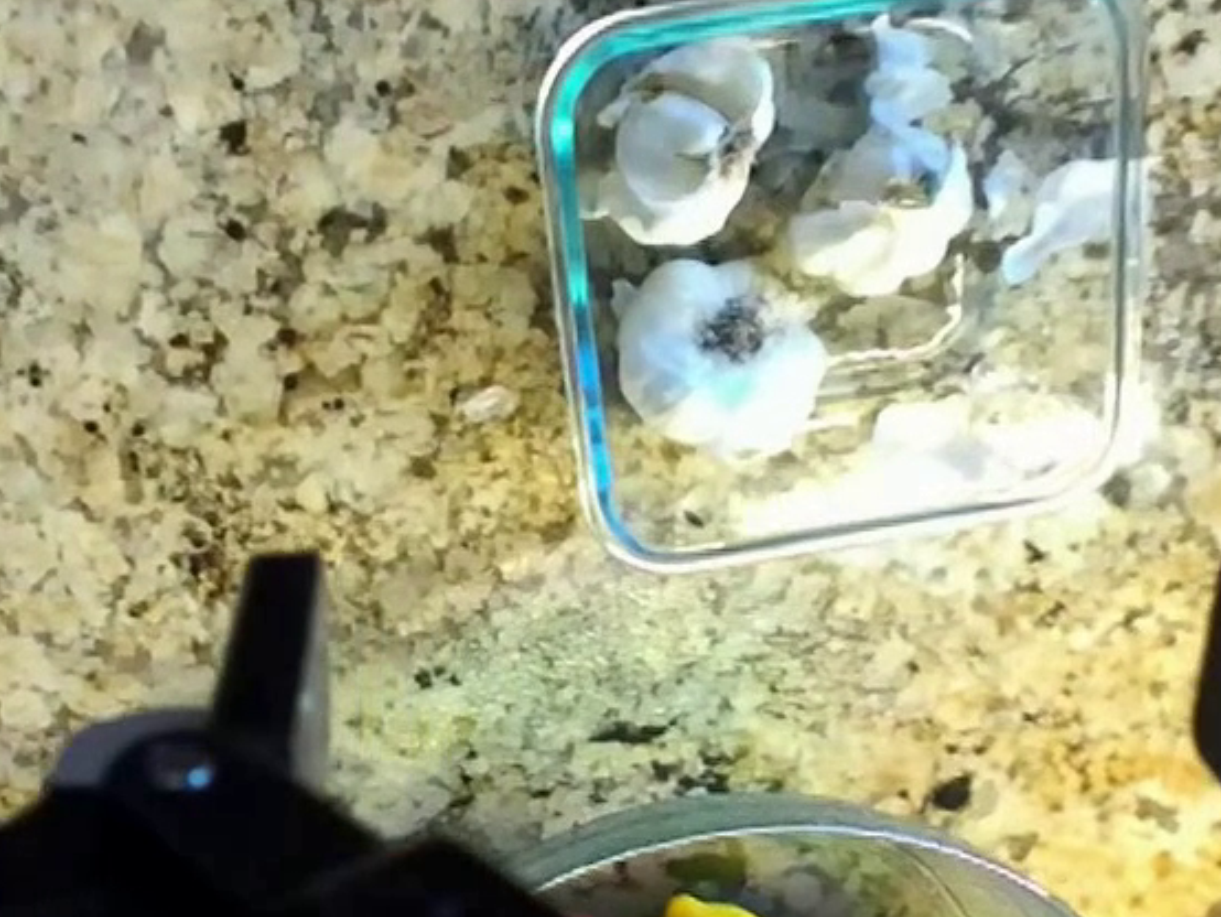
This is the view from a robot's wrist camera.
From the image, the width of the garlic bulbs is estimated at 63 mm.
